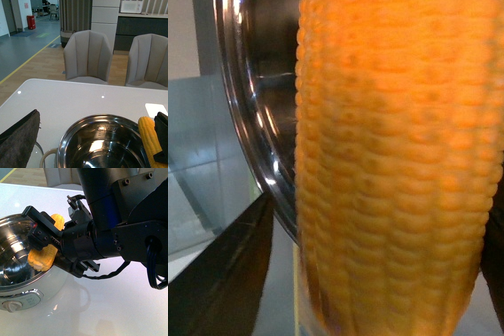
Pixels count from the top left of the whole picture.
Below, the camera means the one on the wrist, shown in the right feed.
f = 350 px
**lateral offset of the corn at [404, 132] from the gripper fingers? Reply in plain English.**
The off-center distance of the corn at [404, 132] from the gripper centerline is 5 millimetres to the right.

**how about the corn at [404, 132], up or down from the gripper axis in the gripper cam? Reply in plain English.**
In the camera picture, the vertical way to aim at the corn at [404, 132] is up.

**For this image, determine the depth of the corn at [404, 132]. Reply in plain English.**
Relative to the camera, the corn at [404, 132] sits at a depth of 70 millimetres.

